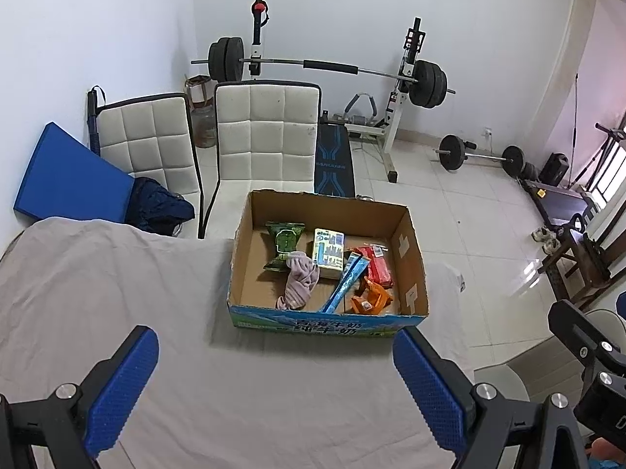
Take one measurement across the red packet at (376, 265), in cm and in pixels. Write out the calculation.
Real span ≈ 10.2 cm
Edge pixels: (366, 245), (388, 288)
Span in pixels = √((388 − 366)² + (288 − 245)²) = 48 px
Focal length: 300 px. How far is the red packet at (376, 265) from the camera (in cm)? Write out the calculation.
Depth = focal length × real span / span in pixels = 300 × 10.2 / 48 = 63.8 cm
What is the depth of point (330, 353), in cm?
53.0
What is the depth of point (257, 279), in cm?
61.9
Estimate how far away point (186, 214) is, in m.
1.13
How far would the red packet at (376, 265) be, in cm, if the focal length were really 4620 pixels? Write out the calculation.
Depth = focal length × real span / span in pixels = 4620 × 10.2 / 48 = 981.8 cm
